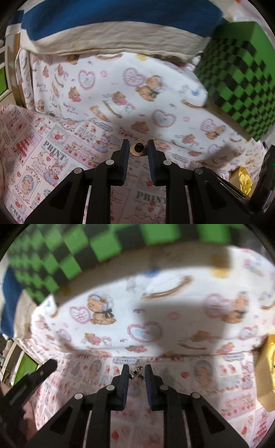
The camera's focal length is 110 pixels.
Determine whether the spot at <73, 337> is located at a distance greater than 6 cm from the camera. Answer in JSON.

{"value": true}

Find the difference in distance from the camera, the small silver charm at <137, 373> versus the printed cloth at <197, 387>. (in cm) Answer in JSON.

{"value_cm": 3.7}

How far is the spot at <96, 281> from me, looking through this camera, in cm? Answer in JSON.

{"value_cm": 6.8}

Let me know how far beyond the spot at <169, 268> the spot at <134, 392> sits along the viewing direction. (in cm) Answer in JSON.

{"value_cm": 7.4}

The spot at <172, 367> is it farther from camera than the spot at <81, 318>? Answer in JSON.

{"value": true}

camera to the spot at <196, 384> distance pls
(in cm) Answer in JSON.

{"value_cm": 10.7}

